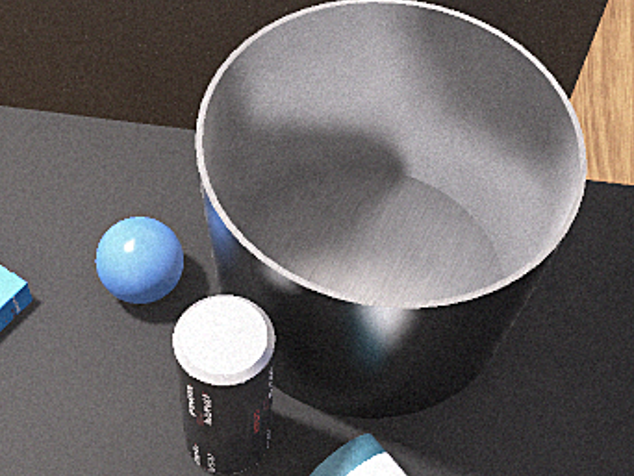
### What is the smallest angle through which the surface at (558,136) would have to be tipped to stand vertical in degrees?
3 degrees.

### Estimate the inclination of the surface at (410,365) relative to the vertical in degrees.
4 degrees.

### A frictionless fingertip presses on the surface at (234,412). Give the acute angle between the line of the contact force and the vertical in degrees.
90 degrees.

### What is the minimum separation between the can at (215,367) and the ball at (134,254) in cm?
7 cm.

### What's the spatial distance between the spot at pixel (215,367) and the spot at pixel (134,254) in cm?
15 cm.

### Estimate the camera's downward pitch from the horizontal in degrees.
57 degrees.

